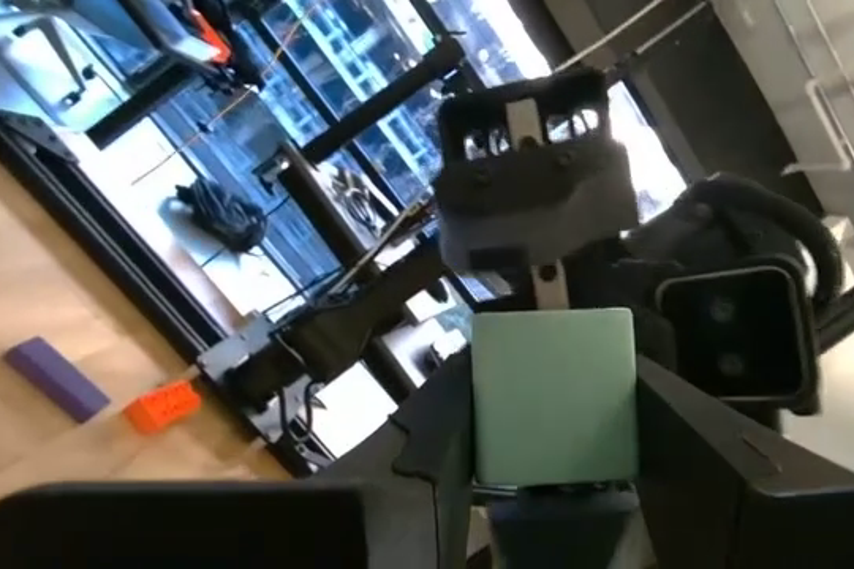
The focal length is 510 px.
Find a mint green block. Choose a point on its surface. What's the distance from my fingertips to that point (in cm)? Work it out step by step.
Where the fingertips would meet: at (543, 378), depth ≈ 11.0 cm
Mint green block: at (552, 357), depth ≈ 9.0 cm
Forward = object depth − fingertip depth = 9.0 − 11.0 = -2.0 cm
Right of the fingertips ≈ 0.0 cm
Down from the fingertips ≈ -0.7 cm
Straight-line distance = √(forward² + right² + down²) = √((-2.0)² + 0.0² + (-0.7)²) = 2.1 cm
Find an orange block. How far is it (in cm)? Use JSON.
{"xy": [170, 403], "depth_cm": 47.9}
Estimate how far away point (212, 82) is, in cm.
197.3
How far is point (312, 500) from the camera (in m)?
0.04
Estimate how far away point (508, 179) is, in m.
0.15
